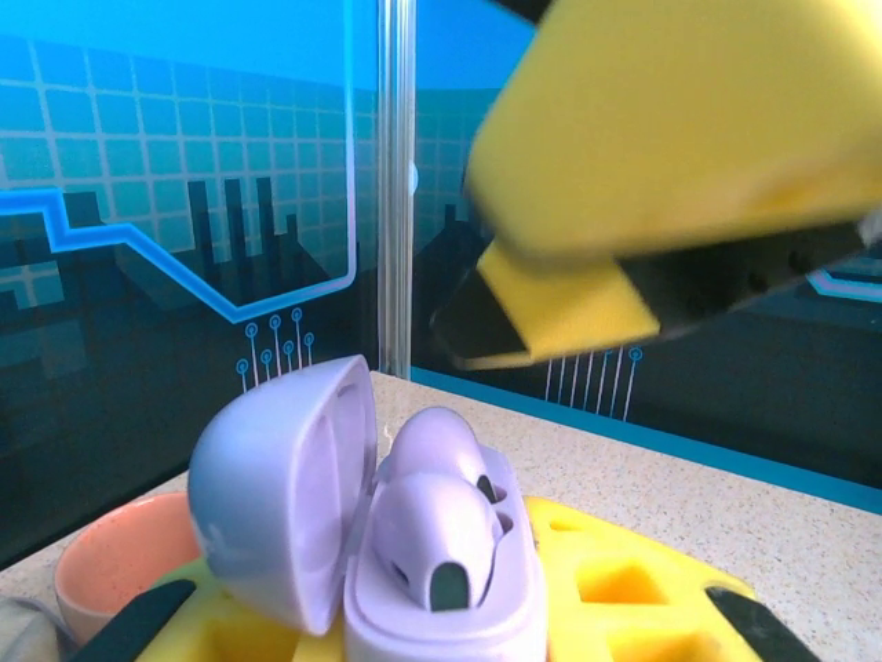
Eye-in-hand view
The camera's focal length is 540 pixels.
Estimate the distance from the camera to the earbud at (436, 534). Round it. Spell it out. five centimetres
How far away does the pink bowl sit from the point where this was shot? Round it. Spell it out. thirty-nine centimetres
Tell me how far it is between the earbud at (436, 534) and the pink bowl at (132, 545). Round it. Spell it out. forty-three centimetres
